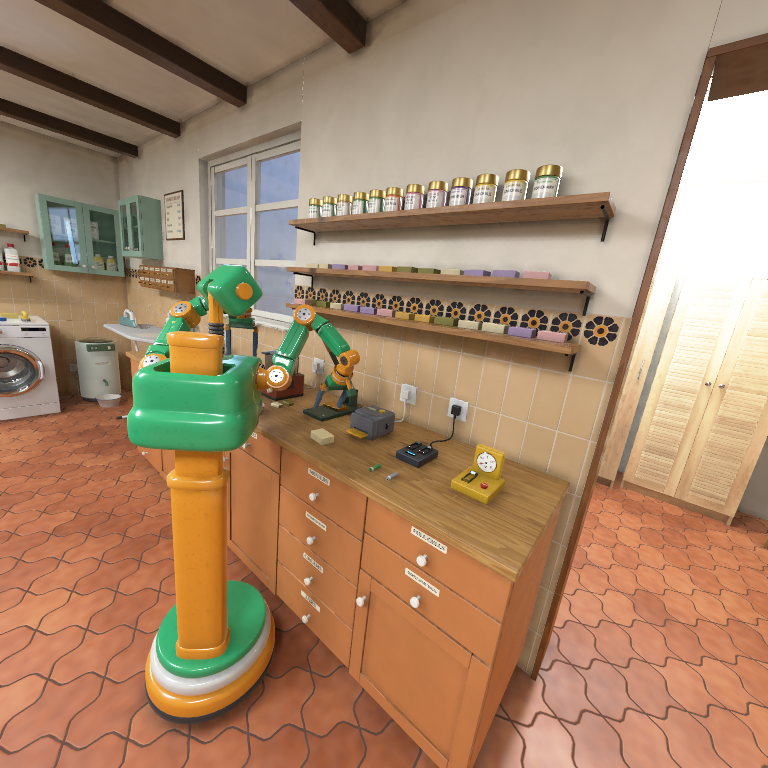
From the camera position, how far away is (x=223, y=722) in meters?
1.09

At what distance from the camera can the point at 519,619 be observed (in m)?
1.01

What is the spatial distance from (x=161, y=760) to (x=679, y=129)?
2.27 metres

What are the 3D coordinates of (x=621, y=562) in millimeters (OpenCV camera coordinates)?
(1428, 1073, 2022)

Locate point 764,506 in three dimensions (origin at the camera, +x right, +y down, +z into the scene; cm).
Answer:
(303.4, 97.7, 268.2)

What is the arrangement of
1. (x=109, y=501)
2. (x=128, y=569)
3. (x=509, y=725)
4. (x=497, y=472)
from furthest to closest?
1. (x=109, y=501)
2. (x=128, y=569)
3. (x=509, y=725)
4. (x=497, y=472)

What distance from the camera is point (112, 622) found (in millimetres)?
1355

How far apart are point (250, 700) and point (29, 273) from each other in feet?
13.17

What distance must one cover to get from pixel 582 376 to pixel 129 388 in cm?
476.8

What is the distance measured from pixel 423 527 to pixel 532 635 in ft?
2.91

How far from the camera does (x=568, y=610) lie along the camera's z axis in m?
1.65

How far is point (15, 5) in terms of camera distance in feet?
5.11

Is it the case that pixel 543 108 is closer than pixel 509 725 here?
Yes

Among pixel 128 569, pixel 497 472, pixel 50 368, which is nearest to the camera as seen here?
pixel 497 472

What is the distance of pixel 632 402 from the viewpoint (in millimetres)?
2726

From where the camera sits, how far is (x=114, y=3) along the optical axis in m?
1.48

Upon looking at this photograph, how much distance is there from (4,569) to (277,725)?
1.48 metres

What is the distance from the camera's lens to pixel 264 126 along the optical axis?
1942 mm

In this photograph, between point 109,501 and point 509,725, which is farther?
point 109,501

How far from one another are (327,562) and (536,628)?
850 millimetres

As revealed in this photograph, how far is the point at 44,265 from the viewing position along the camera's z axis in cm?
325.9

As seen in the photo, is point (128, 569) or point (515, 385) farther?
point (128, 569)

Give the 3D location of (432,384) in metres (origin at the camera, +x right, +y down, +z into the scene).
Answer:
(0.209, 0.002, 1.446)
